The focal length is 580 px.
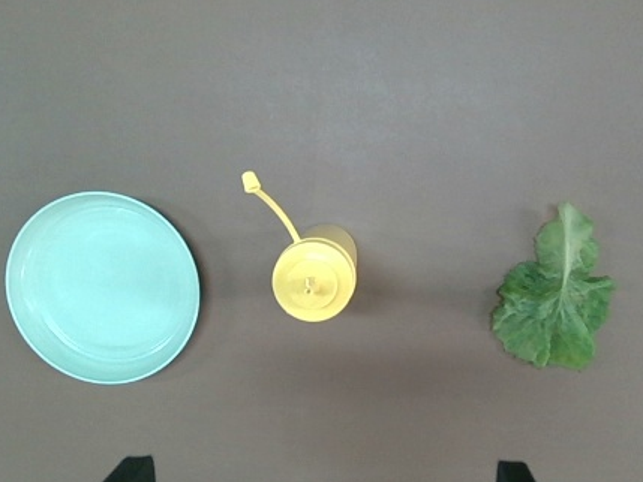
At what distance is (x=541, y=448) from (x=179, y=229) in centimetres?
44.8

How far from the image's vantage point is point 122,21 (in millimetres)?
595

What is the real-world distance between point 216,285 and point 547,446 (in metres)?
0.393

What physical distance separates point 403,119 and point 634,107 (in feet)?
0.747

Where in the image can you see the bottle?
(314, 276)

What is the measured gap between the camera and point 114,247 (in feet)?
2.012

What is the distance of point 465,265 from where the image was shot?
58.5 centimetres

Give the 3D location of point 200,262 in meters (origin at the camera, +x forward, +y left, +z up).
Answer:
(0.613, 0.124, -0.023)

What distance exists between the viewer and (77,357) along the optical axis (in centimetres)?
62.3

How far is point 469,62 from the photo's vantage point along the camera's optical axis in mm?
563

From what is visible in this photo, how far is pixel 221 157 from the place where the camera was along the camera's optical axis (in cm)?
59.9

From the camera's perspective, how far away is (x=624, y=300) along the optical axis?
572 millimetres

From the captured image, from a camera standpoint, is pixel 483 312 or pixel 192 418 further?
pixel 192 418

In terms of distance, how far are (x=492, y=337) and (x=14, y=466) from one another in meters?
0.545

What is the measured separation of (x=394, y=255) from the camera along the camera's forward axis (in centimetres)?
59.1

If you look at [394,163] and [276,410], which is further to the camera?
[276,410]

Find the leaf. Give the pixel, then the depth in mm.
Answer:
(556, 295), 561 mm

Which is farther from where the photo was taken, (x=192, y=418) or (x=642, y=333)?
(x=192, y=418)

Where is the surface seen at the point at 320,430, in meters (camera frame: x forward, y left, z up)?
(0.619, 0.001, -0.204)
